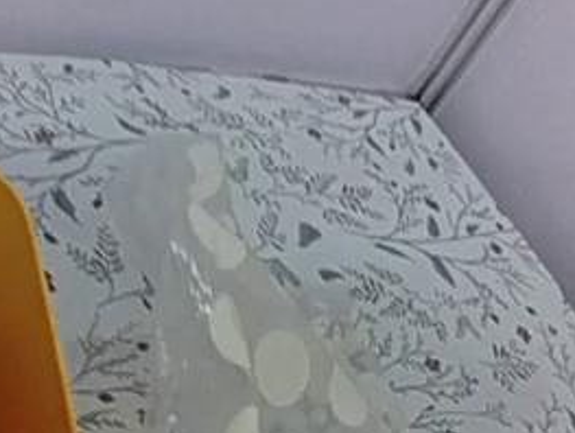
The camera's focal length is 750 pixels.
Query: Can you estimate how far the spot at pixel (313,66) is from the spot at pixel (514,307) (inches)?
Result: 12.5
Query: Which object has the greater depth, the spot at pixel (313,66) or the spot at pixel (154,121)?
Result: spot at pixel (313,66)
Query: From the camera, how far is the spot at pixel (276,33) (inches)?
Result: 27.5
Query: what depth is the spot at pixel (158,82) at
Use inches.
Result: 24.2
